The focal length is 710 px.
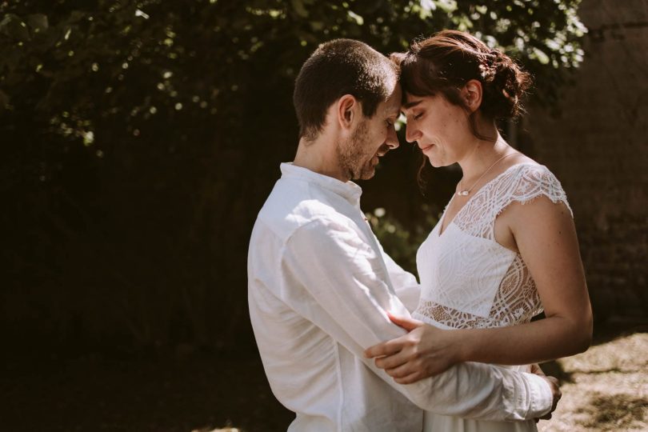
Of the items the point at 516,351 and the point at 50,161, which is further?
the point at 50,161

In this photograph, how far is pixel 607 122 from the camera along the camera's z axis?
8.09m

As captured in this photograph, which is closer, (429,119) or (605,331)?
(429,119)

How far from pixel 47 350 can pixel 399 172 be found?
180 inches

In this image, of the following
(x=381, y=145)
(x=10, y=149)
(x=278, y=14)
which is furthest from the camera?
(x=10, y=149)

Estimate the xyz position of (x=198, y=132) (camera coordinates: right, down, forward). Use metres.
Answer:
(-1.37, -0.91, 7.69)

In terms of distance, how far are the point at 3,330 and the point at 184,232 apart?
7.65ft

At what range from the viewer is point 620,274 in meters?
8.04

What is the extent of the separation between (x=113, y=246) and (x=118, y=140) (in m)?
1.23

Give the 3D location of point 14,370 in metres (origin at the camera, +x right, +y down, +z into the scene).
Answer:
(-3.23, 1.62, 7.38)

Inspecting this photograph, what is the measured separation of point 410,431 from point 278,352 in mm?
425

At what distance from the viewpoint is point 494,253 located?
2.08 metres

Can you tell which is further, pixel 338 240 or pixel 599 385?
pixel 599 385

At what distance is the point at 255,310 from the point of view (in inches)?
77.3

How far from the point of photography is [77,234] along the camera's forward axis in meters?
8.01

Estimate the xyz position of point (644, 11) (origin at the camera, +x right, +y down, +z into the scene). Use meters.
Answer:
(3.55, -2.27, 7.83)

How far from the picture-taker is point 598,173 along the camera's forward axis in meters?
8.14

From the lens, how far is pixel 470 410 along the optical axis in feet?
5.82

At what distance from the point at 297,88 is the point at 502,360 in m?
0.95

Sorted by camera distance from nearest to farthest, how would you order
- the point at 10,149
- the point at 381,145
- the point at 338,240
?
the point at 338,240, the point at 381,145, the point at 10,149

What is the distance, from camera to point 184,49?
21.4 feet

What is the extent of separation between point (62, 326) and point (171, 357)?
1474 mm

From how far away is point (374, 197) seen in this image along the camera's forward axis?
8562 millimetres
